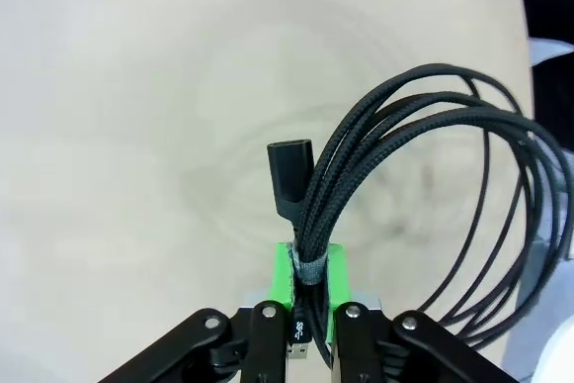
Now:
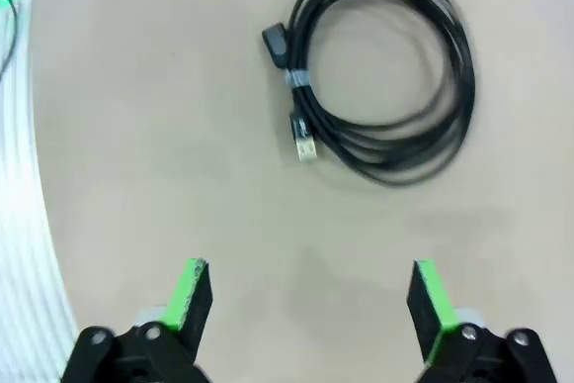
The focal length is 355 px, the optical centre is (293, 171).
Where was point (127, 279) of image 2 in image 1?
out of view
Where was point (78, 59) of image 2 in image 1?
out of view
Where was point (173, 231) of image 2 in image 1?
out of view
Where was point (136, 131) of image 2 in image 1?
out of view
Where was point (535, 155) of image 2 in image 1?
out of view
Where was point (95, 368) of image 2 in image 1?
on the gripper
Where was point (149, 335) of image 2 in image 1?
on the gripper
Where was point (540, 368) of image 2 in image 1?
on the gripper
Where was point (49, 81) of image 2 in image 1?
out of view
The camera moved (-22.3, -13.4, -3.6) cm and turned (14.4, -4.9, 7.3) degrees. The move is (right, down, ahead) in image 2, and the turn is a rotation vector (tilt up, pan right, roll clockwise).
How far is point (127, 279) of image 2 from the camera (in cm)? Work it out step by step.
Same point in image 1: out of view, so can't triangulate
Estimated depth ≈ 24.9 cm
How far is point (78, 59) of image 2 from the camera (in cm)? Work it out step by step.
Same point in image 1: out of view, so can't triangulate
Estimated depth ≈ 25.6 cm
